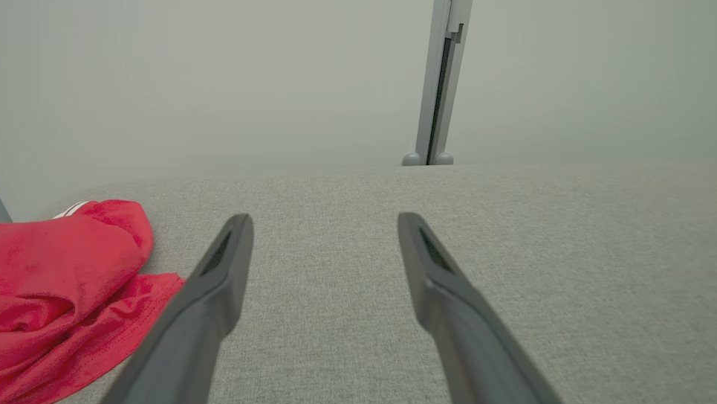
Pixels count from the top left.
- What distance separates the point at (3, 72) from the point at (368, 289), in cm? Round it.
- about 83 centimetres
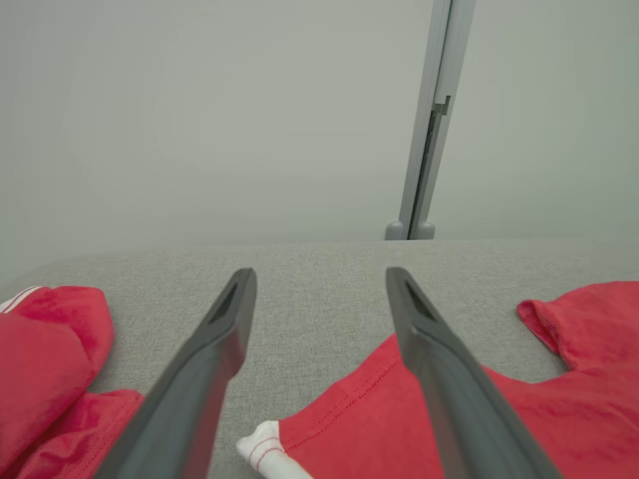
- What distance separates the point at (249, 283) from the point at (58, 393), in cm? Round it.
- about 16 centimetres
